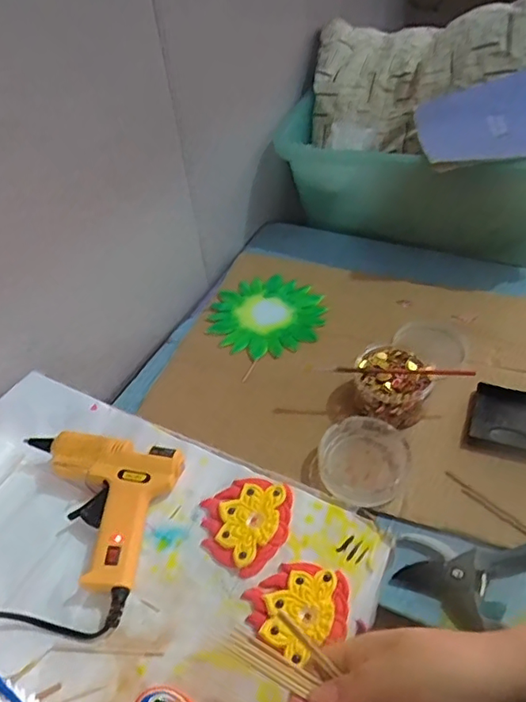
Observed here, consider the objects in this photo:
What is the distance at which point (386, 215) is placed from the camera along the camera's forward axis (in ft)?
3.17

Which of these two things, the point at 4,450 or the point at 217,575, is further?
the point at 4,450

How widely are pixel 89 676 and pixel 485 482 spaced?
1.489 ft

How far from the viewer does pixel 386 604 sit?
1.825ft

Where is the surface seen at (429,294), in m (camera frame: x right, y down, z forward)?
(0.260, -0.088, 0.857)

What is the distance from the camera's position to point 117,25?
604mm

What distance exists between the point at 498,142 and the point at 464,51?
157 millimetres

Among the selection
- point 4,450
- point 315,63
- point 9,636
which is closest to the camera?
point 9,636

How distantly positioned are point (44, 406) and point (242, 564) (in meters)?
0.27

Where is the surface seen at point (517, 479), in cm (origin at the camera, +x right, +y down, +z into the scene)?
(29.2, 14.7, 62.9)

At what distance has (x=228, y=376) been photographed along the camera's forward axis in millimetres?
767

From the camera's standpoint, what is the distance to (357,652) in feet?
1.06

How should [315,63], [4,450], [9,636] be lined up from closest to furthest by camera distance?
1. [9,636]
2. [4,450]
3. [315,63]

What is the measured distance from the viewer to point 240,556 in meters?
0.43

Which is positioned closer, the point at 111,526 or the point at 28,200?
the point at 111,526

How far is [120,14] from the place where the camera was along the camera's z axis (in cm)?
60.0

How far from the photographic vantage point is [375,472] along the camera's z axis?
65.4cm

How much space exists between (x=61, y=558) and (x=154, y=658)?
116 millimetres

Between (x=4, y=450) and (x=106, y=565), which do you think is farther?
(x=4, y=450)

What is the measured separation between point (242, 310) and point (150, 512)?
437 mm

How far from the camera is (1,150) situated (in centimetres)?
53.5

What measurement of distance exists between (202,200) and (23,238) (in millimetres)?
329

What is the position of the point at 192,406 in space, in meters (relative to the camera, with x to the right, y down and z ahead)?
(-0.095, 0.074, 0.738)
